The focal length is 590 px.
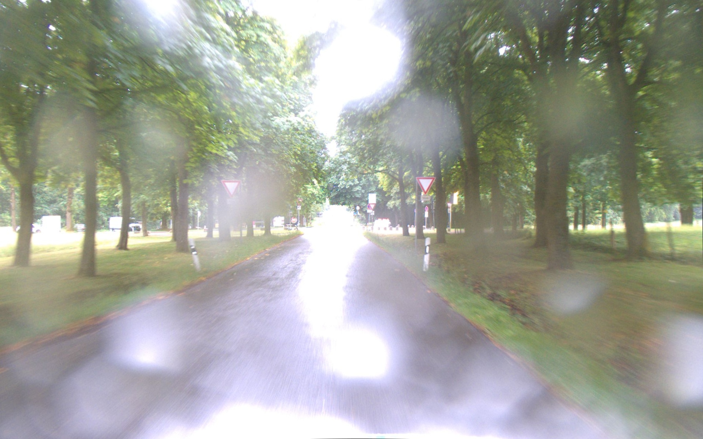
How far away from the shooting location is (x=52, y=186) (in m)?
32.0

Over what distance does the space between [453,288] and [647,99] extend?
1567 cm

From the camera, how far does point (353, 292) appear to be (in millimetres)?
12029

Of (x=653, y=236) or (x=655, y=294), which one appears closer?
(x=655, y=294)

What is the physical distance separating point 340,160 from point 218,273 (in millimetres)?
35058

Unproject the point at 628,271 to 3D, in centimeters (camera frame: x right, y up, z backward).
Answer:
(780, -153, -1701)

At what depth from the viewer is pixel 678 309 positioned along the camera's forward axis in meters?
10.1

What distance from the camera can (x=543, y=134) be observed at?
24.3 m

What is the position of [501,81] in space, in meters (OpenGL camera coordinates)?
(5.88, 5.22, -24.06)

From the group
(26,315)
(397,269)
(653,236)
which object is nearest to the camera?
(26,315)

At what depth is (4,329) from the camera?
323 inches

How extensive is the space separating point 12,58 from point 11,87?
0.53 m

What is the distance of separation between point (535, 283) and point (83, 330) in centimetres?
1001

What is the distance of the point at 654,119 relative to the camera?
2546 centimetres

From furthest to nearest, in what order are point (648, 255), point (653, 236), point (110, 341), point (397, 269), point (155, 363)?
point (653, 236), point (648, 255), point (397, 269), point (110, 341), point (155, 363)

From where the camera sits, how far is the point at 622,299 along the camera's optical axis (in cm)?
1132

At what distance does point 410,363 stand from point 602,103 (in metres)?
24.4

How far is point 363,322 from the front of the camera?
8.79 metres

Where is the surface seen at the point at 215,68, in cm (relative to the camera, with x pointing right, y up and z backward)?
(-339, 337, -1414)

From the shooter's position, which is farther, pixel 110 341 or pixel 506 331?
pixel 506 331

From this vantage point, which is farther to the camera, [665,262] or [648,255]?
[648,255]

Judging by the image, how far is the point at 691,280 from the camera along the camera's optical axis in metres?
15.0

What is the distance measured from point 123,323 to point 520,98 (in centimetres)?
1722
